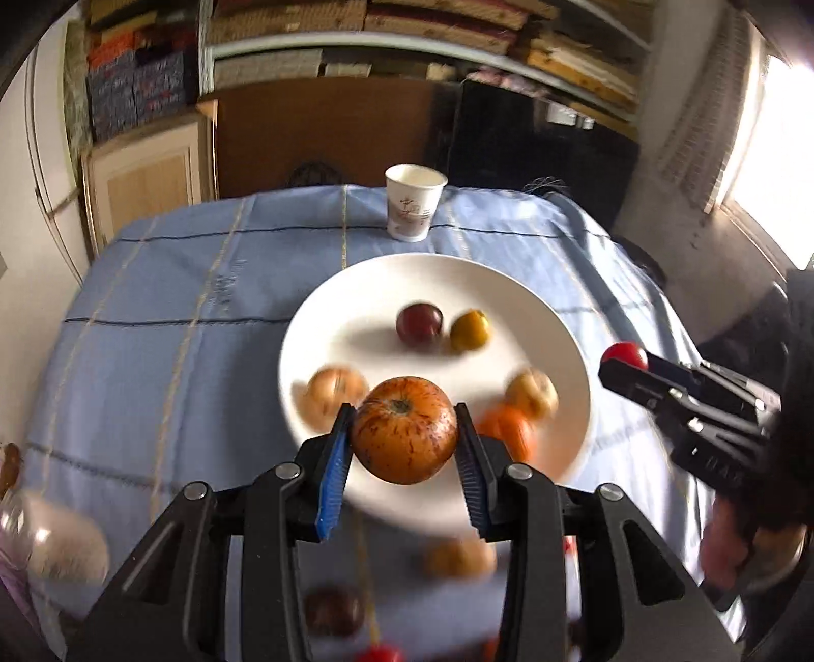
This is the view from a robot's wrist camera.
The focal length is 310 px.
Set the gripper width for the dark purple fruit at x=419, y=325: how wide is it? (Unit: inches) 1.5 inches
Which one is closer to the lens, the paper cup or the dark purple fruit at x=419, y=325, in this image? The dark purple fruit
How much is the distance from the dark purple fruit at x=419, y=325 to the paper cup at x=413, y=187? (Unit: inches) 6.9 inches
